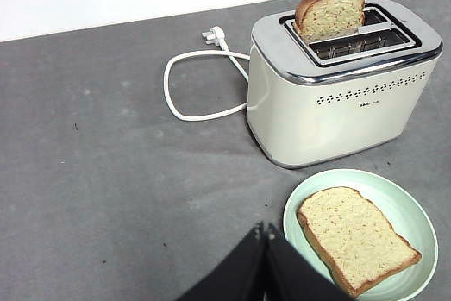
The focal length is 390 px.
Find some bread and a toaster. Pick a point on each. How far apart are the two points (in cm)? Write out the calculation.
Bread: at (347, 229), depth: about 49.7 cm
Toaster: at (331, 98), depth: about 48.5 cm
Difference in the image plane: about 16.6 cm
Depth difference = 49.7 - 48.5 = 1.2 cm
Total distance = sqrt(difference in the image plane^2 + depth difference^2) = sqrt(16.6^2 + 1.2^2) = 16.6 cm
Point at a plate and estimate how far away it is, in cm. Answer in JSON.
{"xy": [410, 221], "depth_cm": 51.7}
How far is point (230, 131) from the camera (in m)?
0.637
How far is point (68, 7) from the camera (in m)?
0.752
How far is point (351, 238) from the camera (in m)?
0.490
